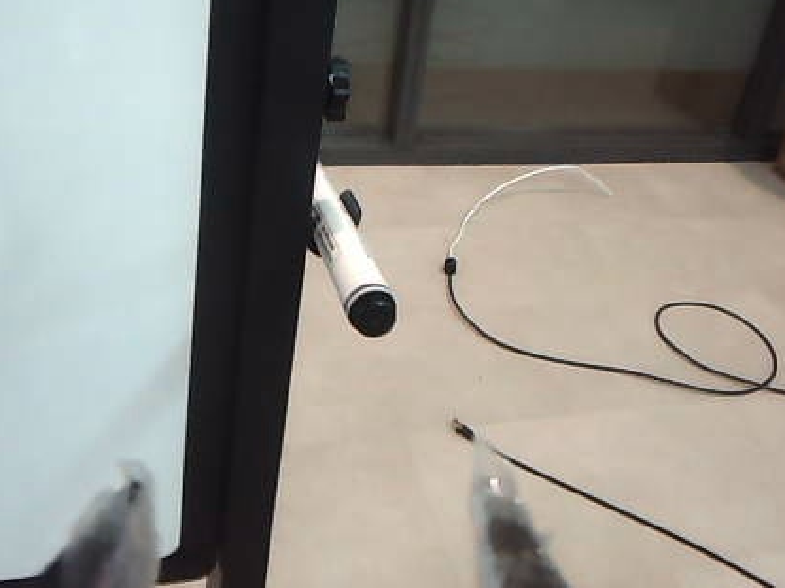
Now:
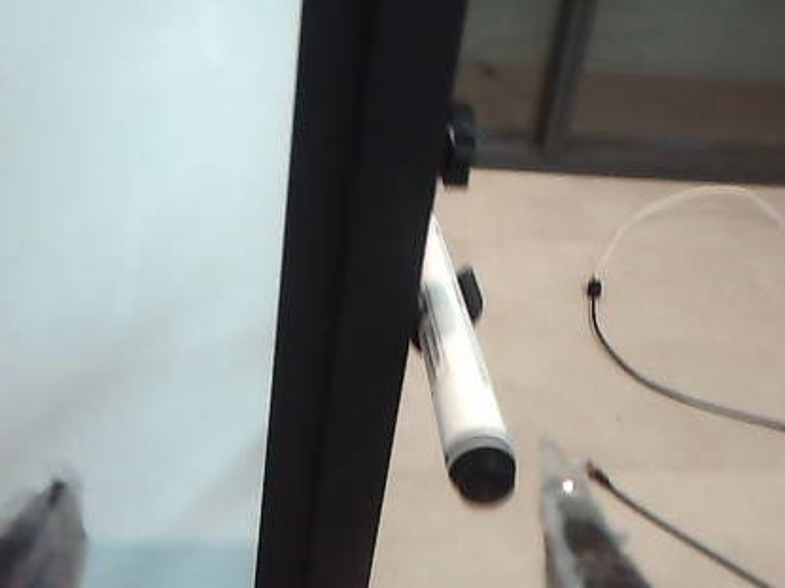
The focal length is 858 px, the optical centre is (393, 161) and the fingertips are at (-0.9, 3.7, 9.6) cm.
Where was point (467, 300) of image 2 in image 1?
[349, 209]
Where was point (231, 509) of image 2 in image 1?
[159, 410]
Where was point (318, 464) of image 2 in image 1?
[236, 352]
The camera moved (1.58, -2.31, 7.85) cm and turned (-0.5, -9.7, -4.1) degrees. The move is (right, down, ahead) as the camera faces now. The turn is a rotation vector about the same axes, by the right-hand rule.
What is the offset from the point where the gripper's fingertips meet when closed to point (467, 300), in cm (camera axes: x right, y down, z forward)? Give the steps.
Match in image 1: (349, 209)
Lens distortion: small
Corrected for the turn = (349, 209) rotated by (0.5, 9.7, 4.1) degrees = (492, 204)
Disparity in y = 204 − 300 = -96 px
Pixels from centre = 204 − 161 = 43 px
Depth = (focal length × move down − pixels from centre × move ahead) / disparity = (858 × (-2.31) − 43 × 7.85) / (-96) = (-1981.98 − 337.55) / (-96) = -2319.53 / (-96) = 24.2 cm
Right of the camera = (x − centre x) × depth / focal length = (467 − 393) × 24.2 / 858 = 2.1 cm
Down from the camera = (y − centre y) × depth / focal length = (300 − 161) × 24.2 / 858 = 3.9 cm
Offset = (right, down, depth) − fingertips = (2.1, 3.9, 24.2) − (-0.9, 3.7, 9.6) = (3.0, 0.2, 14.6) cm
Between the fingers? no
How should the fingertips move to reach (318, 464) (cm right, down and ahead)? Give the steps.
Match in image 1: (236, 352)
Lens distortion: small
Corrected for the turn = (236, 352) rotated by (0.5, 9.7, 4.1) degrees = (370, 335)
Disparity in y = 335 − 464 = -129 px
Pixels from centre = 335 − 161 = 174 px
Depth = (focal length × move down − pixels from centre × move ahead) / disparity = (858 × (-2.31) − 174 × 7.85) / (-129) = (-1981.98 − 1365.9) / (-129) = -3347.88 / (-129) = 26.0 cm
Right of the camera = (x − centre x) × depth / focal length = (318 − 393) × 26.0 / 858 = -2.3 cm
Down from the camera = (y − centre y) × depth / focal length = (464 − 161) × 26.0 / 858 = 9.2 cm
Offset = (right, down, depth) − fingertips = (-2.3, 9.2, 26.0) − (-0.9, 3.7, 9.6) = (-1.4, 5.5, 16.4) cm
Between the fingers? no
